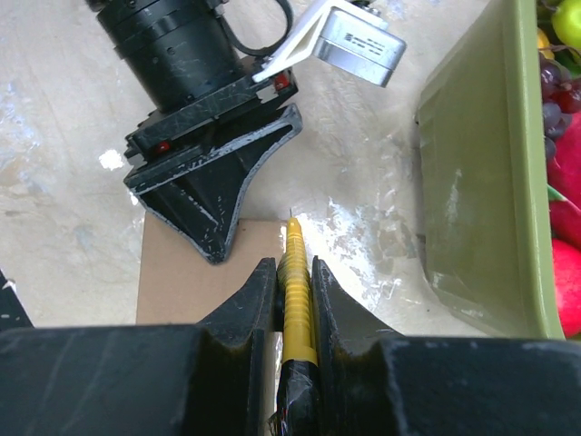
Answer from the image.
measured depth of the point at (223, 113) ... 193 millimetres
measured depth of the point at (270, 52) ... 189 millimetres
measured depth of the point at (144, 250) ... 301 millimetres
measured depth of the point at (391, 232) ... 321 millimetres
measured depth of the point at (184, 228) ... 223 millimetres
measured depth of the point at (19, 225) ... 295 millimetres
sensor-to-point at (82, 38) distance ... 306 millimetres
